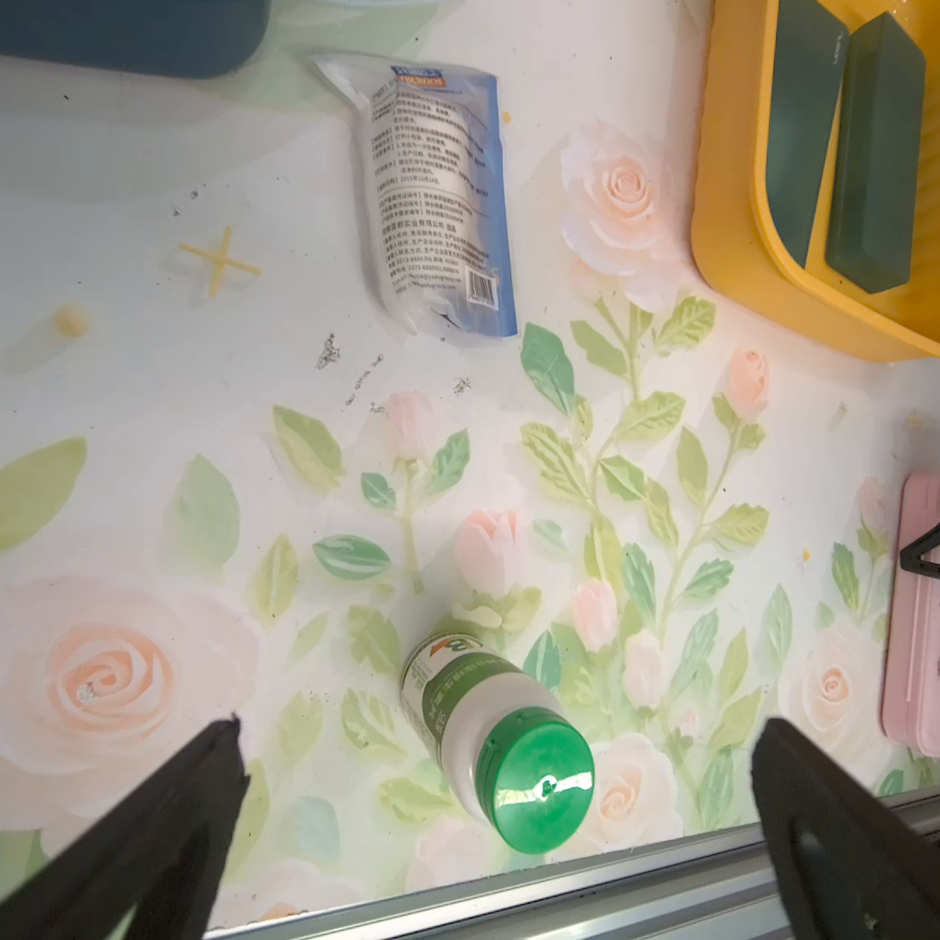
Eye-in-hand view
(1) How far away along the pointing direction is the bottle from the gripper fingertips? Answer in a sentence.
Solution: Measured along the approach axis, the fingertips are short of the bottle by 51mm.
(2) how far to strafe and how far to raise or lower to aim at the bottle
Answer in a sentence.
Solution: In the wrist camera view, aligning the jaws with the bottle takes a move of 3mm to the right and 73mm down.
